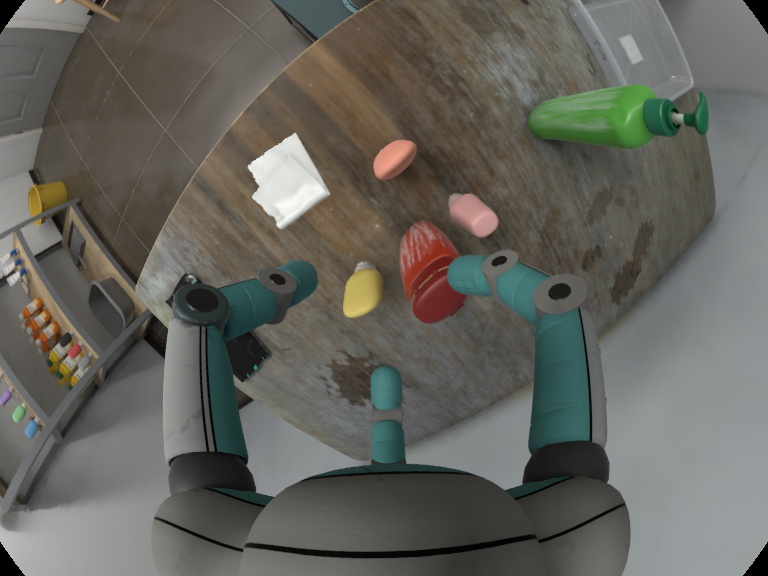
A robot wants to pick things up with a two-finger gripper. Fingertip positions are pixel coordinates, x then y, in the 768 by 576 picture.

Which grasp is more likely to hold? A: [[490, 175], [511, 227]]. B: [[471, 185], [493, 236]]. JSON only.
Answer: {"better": "B", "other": "misses"}

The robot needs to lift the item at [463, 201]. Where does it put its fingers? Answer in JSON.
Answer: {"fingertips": [[469, 184], [479, 245]]}

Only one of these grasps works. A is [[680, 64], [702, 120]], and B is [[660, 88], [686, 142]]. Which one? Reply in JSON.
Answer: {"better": "B", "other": "misses"}

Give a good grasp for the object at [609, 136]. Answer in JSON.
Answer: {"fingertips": [[659, 88], [682, 150]]}

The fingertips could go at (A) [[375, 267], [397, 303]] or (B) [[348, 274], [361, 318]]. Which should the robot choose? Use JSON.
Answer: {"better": "B", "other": "slips"}

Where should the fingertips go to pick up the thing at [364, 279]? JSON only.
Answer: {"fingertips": [[332, 283], [395, 307]]}

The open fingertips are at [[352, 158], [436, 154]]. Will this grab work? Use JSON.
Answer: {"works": true}

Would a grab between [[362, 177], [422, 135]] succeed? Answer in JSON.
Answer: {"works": true}

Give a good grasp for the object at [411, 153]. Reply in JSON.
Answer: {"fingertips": [[380, 142], [408, 175]]}

